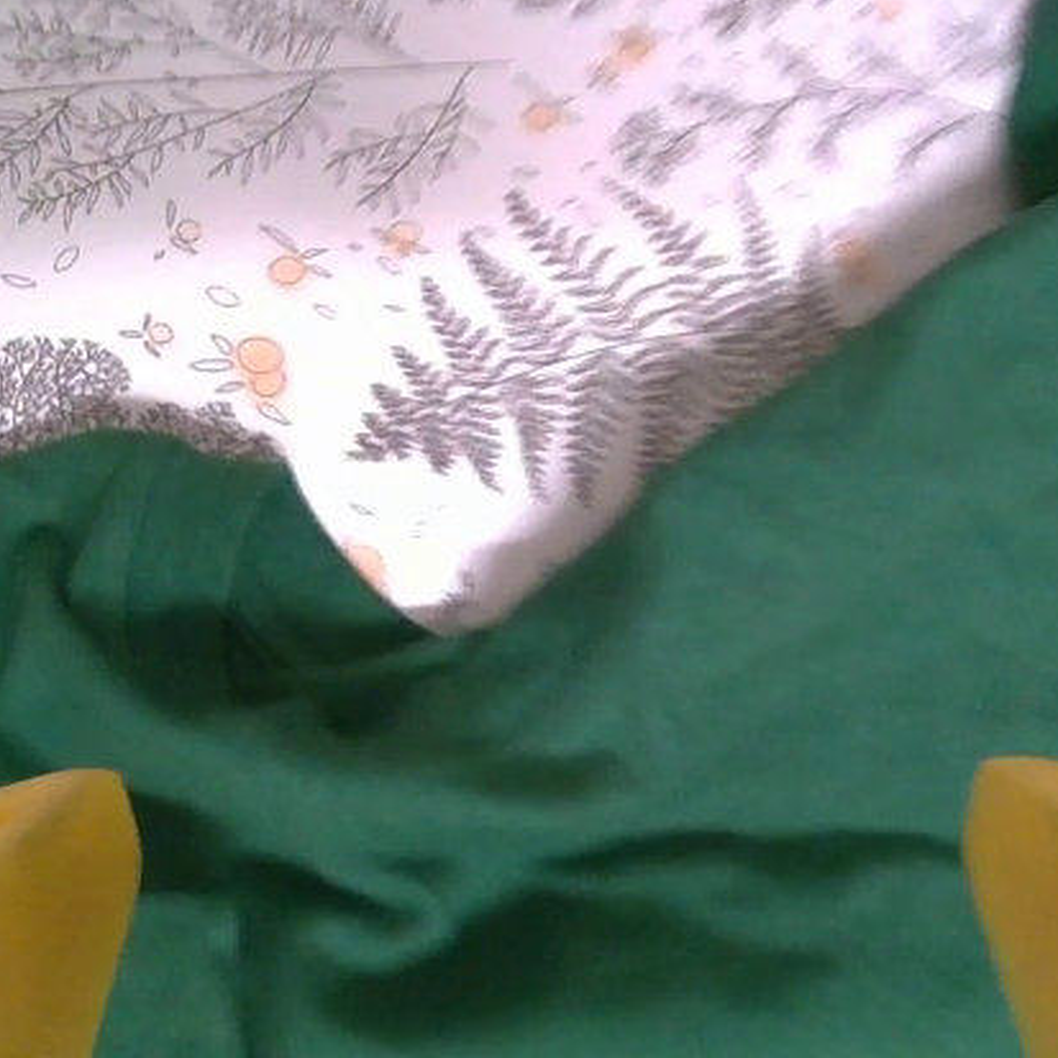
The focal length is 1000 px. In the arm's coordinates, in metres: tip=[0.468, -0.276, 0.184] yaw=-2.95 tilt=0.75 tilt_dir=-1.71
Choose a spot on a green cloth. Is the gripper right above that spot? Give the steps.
Green cloth: at (639, 821)
Where the gripper would land: (369, 750)
Error right in the picture ≈ 0.070 m
Error up in the picture ≈ -0.020 m
Picture right, in the arm's axes = (cos(yaw), sin(yaw)) = (cos(-2.95), sin(-2.95)) = (-0.982, -0.190)
Picture up, in the arm's axes = (-sin(yaw), cos(yaw)) = (0.190, -0.982)
Move = error right · picture right + error up · picture up = 0.070 · (-0.982, -0.190) + (-0.020) · (0.190, -0.982) = (-0.073, 0.006) m
Goal = tip + move = (0.468, -0.276) + (-0.073, 0.006) = (0.395, -0.270) m
Length of the move = √((-0.073)² + 0.006²) = 0.073 m
Lined up (within 0.02 m)? 0.073 ≥ 0.02, so no
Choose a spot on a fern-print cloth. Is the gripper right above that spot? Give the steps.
Fern-print cloth: at (434, 162)
Where the gripper would land: (369, 750)
Error right in the picture ≈ 0.016 m
Error up in the picture ≈ 0.157 m
Picture right, in the arm's axes = (cos(yaw), sin(yaw)) = (cos(-2.95), sin(-2.95)) = (-0.982, -0.190)
Picture up, in the arm's axes = (-sin(yaw), cos(yaw)) = (0.190, -0.982)
Move = error right · picture right + error up · picture up = 0.016 · (-0.982, -0.190) + 0.157 · (0.190, -0.982) = (0.014, -0.157) m
Goal = tip + move = (0.468, -0.276) + (0.014, -0.157) = (0.482, -0.433) m
Length of the move = √(0.014² + (-0.157)²) = 0.158 m
Lined up (within 0.02 m)? 0.158 ≥ 0.02, so no
